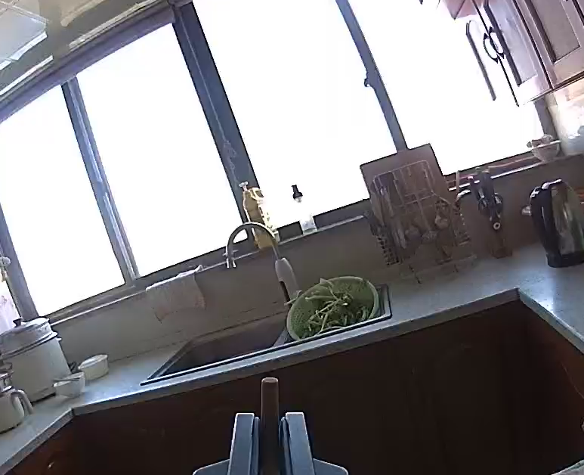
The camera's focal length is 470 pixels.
- From where this photo was taken, how far away is point <314, 180>? Roughly is fine.
- About 1.9 metres
- From where this photo was taken, how far away is point <366, 128>? Roughly is fine.
- About 1.9 metres
- From where this photo was taken, how far away is point <27, 424>? Roughly is fine.
- About 1.3 metres
- From where this photo was taken, how far away is point <227, 12>? Roughly is fine.
- About 1.9 metres
- From where this photo was taken, how far away is point <155, 189>? Roughly is fine.
- About 2.1 metres
- From where this photo was taken, how far away is point <540, 441>? Roughly is fine.
- About 1.1 metres
